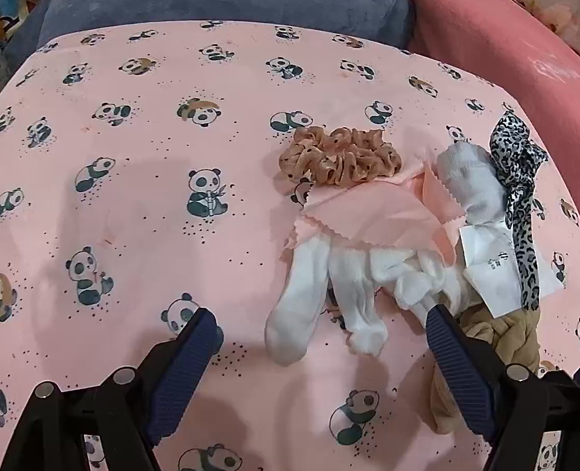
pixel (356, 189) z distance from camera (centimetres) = 16.8
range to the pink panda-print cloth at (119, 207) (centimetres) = 17.4
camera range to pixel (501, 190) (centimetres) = 16.5
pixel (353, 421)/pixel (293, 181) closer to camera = pixel (353, 421)
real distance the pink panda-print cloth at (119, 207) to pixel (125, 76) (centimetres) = 14.4
